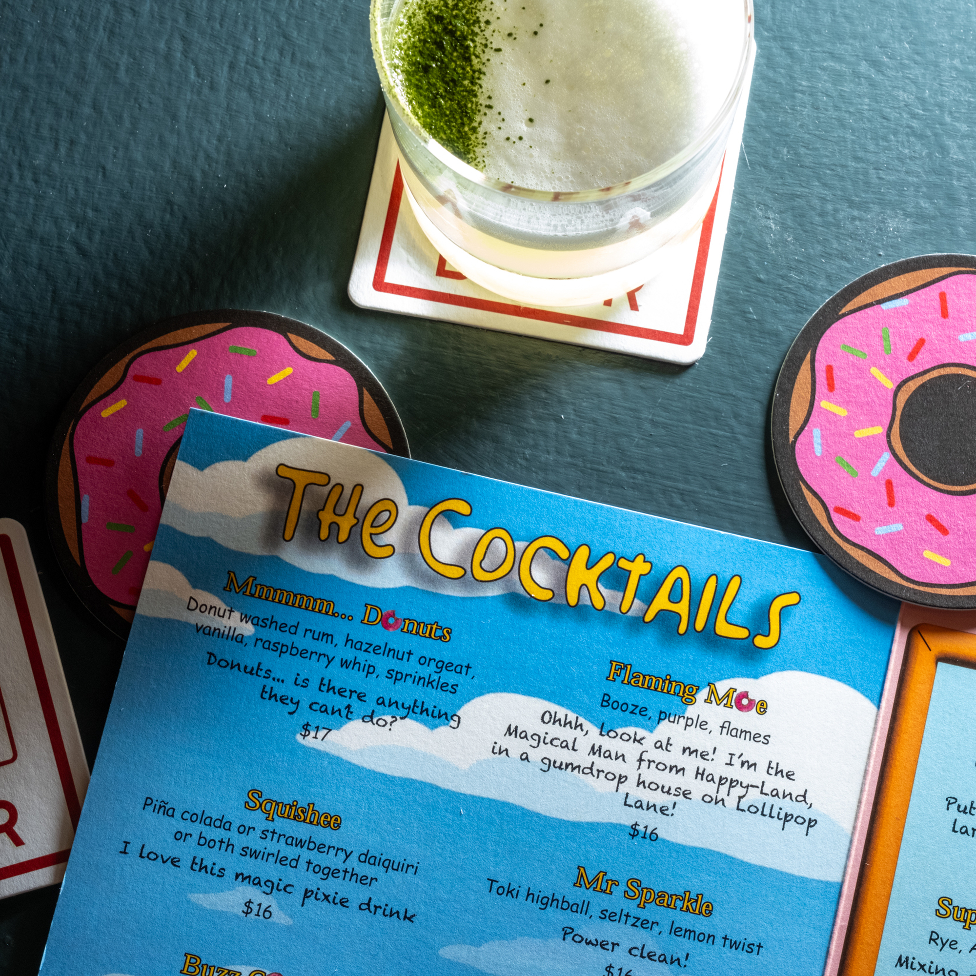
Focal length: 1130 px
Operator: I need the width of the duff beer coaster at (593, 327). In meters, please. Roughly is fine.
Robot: I'd estimate 0.10 m.
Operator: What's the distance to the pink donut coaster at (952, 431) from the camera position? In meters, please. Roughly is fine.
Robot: About 0.30 m.
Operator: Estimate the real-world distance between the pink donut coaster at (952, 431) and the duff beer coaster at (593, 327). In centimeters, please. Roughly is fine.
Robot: Roughly 10 cm in a straight line.
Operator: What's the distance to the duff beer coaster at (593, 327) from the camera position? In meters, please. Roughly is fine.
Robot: Looks like 0.30 m.
